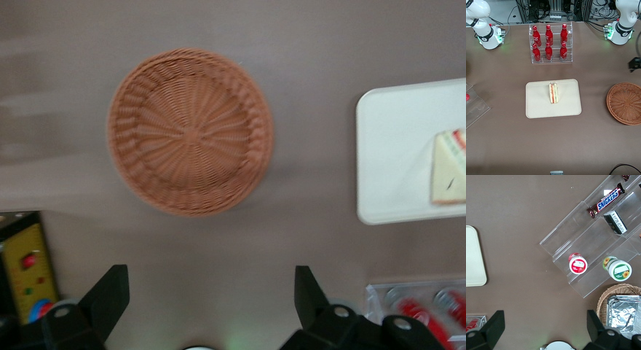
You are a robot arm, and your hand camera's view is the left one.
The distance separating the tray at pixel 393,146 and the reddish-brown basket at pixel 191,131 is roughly 39.4 cm.
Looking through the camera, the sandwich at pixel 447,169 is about 55.7 cm away.
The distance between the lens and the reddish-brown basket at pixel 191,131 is 54.0 cm.
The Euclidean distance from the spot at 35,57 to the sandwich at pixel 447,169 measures 82.3 cm.
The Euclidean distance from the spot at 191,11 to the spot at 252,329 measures 68.1 cm.
